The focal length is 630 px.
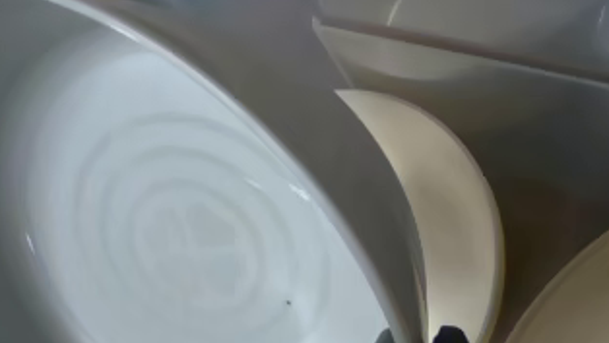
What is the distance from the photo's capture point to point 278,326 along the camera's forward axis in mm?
134

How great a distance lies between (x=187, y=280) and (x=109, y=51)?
4.8 centimetres

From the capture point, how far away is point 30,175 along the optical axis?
0.143 m

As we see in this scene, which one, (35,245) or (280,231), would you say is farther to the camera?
(35,245)

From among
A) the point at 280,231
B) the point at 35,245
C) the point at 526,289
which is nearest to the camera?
the point at 280,231

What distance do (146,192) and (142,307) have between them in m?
0.027

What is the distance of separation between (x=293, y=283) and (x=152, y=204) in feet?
0.108

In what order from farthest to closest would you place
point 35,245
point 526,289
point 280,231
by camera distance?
point 526,289
point 35,245
point 280,231

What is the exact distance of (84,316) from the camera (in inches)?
5.94

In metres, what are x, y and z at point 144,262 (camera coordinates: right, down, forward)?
(-0.032, 0.019, 0.140)

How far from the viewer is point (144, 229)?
0.450ft

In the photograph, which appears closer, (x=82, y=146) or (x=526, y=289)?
(x=82, y=146)

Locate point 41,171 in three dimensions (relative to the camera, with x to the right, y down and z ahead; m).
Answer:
(-0.053, 0.000, 0.142)

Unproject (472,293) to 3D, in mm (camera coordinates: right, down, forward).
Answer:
(51, 37, 185)

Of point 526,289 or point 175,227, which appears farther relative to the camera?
point 526,289

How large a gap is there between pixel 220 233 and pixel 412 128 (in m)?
0.090

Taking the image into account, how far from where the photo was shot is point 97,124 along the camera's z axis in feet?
0.435

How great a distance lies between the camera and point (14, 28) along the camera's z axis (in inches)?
4.84

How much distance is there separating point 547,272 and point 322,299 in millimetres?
130

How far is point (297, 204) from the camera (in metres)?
0.122

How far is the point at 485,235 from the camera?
0.186 meters

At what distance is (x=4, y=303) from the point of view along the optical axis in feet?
0.495

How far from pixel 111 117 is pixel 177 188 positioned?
0.019 metres
